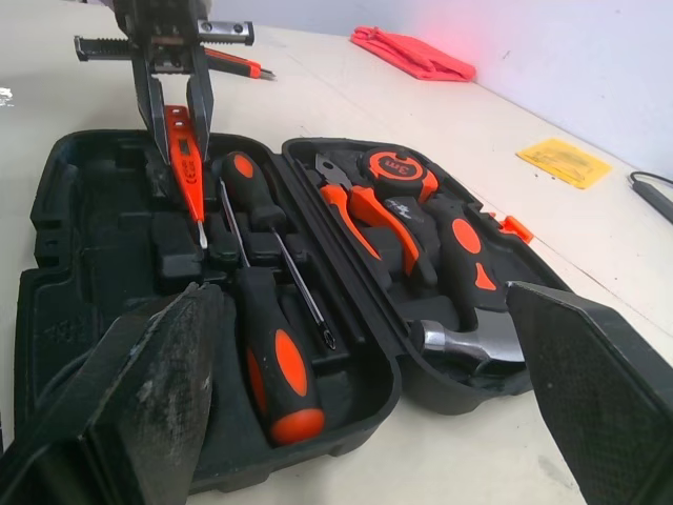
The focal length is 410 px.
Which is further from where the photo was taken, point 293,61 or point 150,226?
point 293,61

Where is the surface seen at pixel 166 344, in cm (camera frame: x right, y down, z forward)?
(-2.8, 1.5, 6.6)

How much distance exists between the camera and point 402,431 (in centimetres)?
18.9

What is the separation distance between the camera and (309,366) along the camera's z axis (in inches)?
6.91

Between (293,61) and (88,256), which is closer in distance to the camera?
(88,256)

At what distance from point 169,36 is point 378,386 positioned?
0.229m

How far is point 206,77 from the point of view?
259 millimetres

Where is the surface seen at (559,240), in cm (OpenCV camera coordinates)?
(20.6, -1.3, 37.8)

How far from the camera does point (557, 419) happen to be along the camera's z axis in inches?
3.03

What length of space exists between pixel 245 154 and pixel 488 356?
0.217 meters

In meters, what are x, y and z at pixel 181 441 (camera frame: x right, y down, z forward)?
(-0.027, 0.032, 0.069)

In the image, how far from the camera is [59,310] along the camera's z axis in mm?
170

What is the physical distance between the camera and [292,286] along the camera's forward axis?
231 millimetres

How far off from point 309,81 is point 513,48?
0.443 metres

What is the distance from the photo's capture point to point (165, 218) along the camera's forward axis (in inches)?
9.09

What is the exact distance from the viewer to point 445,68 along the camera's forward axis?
0.742 m

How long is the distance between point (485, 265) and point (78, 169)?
0.845 ft

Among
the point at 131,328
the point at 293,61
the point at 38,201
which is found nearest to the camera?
the point at 131,328

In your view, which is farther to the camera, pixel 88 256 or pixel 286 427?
pixel 88 256

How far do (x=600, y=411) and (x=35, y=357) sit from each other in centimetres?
18.0

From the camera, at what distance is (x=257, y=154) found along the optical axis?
0.310 m

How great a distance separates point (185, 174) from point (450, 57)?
2.397 ft

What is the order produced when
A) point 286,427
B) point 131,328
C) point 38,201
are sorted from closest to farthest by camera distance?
point 131,328 → point 286,427 → point 38,201
